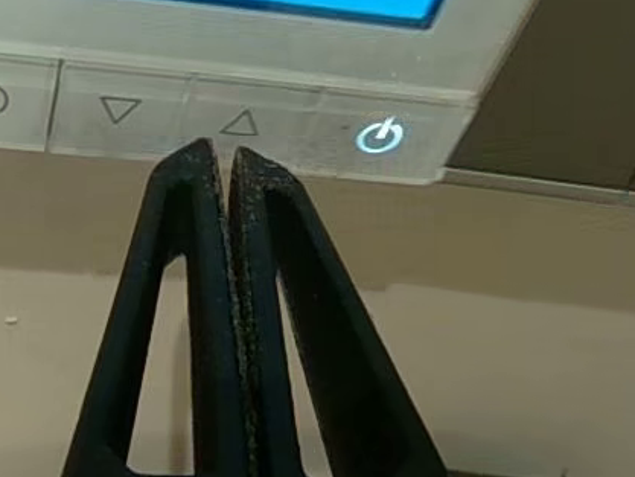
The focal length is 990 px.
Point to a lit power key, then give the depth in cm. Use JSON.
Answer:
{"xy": [378, 136], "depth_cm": 13.0}

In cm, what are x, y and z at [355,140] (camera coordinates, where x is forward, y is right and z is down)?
(13.0, 0.4, -1.3)

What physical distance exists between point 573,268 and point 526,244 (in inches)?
0.52

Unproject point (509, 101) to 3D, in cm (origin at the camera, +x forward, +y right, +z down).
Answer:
(13.3, 2.4, -1.8)

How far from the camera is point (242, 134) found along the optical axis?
0.12m

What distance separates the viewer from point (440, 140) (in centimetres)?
13.2

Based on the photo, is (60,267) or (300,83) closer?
(300,83)

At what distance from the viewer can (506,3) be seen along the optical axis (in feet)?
0.39

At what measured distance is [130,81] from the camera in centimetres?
11.6

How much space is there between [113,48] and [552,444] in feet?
0.53

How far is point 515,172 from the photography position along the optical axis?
0.14 m

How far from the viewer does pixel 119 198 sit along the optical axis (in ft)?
0.51

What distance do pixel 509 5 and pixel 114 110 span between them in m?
0.05

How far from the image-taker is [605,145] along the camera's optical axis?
0.469ft

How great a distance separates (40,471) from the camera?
0.21 m
